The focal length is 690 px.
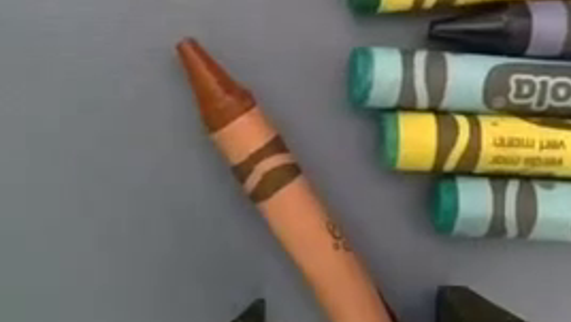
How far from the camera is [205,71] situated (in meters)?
0.098

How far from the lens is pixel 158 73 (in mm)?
101

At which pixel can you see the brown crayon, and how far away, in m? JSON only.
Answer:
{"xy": [316, 244], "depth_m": 0.099}

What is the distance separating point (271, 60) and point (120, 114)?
2.3cm

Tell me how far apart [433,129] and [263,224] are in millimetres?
29

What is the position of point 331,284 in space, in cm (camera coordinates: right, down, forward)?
(0.7, 1.8, 10.0)

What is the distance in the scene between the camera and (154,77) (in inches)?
3.96

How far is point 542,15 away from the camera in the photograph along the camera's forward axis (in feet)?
0.327

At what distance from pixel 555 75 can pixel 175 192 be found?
0.057 meters

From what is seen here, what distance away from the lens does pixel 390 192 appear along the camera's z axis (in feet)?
0.348

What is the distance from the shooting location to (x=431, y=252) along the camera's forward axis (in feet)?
0.354

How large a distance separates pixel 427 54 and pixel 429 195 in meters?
0.022

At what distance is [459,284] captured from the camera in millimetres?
109

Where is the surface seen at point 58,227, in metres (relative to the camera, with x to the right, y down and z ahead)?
(-0.034, 0.010, 0.101)

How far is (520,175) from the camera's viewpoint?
103mm
